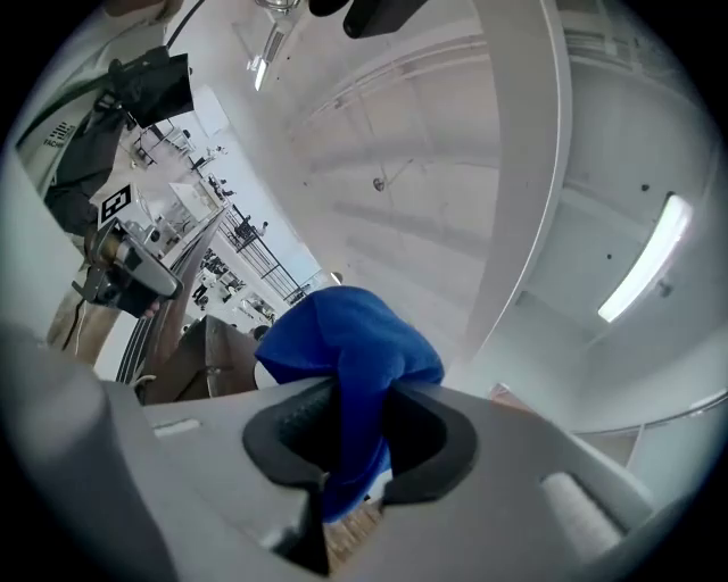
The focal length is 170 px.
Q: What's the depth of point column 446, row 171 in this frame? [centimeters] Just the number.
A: 189.0
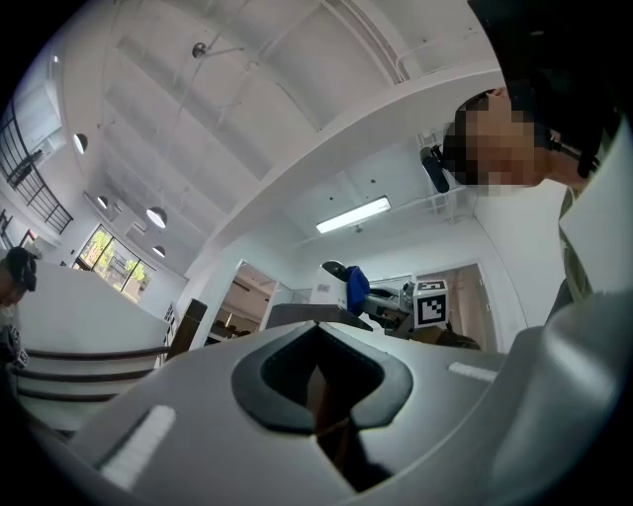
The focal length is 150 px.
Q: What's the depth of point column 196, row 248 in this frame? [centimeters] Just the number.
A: 421.6
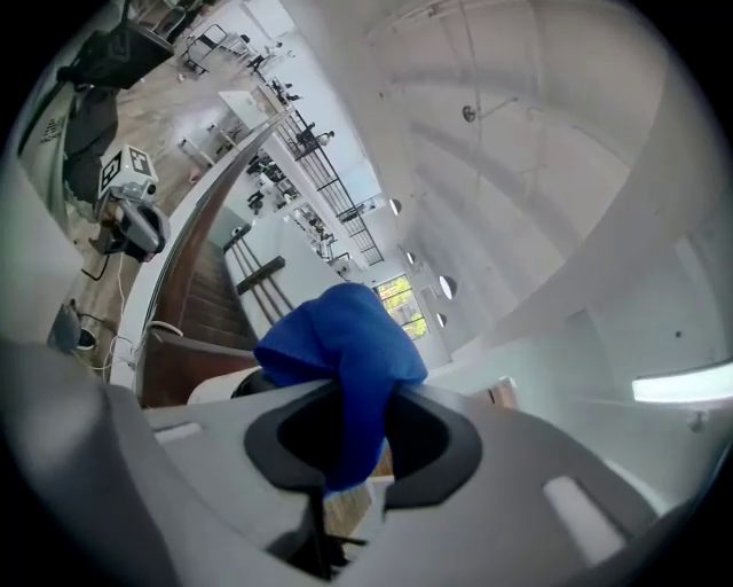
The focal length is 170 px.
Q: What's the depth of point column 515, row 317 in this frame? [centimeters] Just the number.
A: 108.0
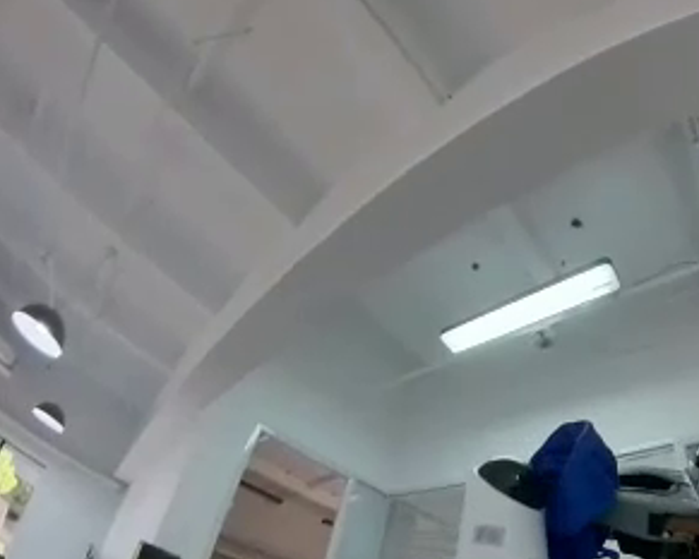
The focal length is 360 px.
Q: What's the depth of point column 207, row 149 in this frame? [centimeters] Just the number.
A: 302.7
